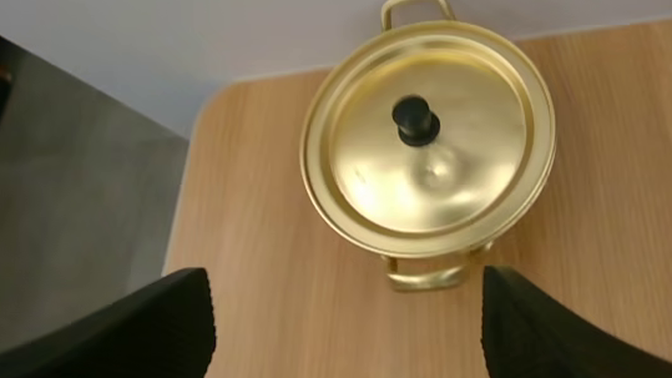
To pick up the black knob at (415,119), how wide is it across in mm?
25 mm
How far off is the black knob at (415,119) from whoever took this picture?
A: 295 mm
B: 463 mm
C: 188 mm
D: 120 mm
A
